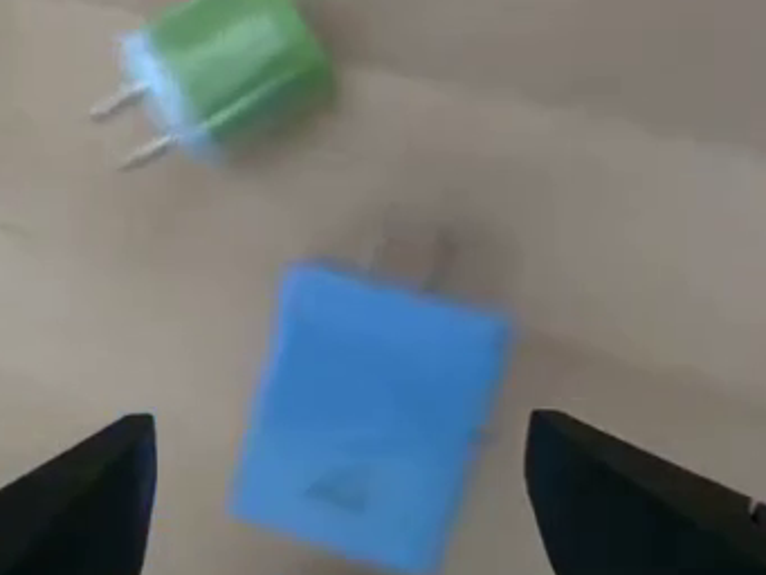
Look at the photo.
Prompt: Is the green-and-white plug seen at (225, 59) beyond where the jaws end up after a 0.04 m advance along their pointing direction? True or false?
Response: true

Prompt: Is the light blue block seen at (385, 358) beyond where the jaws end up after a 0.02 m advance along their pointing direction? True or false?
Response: true

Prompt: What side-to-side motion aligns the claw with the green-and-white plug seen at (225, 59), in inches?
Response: Something like 0.8 in to the left.

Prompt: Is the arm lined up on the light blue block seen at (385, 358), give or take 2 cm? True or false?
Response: true

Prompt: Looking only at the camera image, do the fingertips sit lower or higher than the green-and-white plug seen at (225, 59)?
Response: In the camera image, the fingertips appear lower than the green-and-white plug seen at (225, 59).

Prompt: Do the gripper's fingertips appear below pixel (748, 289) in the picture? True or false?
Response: True.

